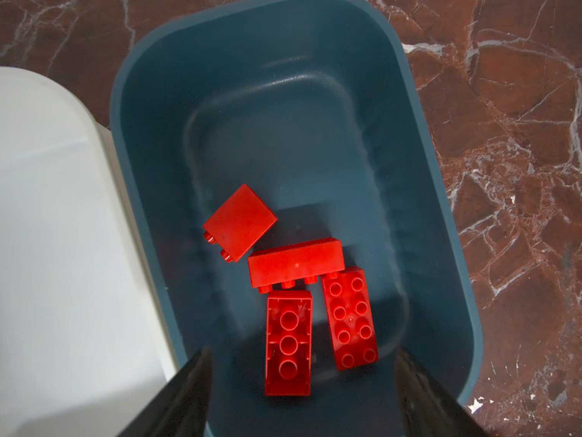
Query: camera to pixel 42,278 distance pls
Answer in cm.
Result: It's roughly 19.9 cm from the lens.
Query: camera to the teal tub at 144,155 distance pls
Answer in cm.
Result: It's roughly 15.1 cm from the lens.
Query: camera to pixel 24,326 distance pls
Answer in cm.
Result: It's roughly 19.9 cm from the lens.
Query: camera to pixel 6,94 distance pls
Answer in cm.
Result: It's roughly 14.6 cm from the lens.
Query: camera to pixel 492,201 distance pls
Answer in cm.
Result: It's roughly 21.1 cm from the lens.
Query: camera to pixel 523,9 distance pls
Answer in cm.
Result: It's roughly 21.2 cm from the lens.
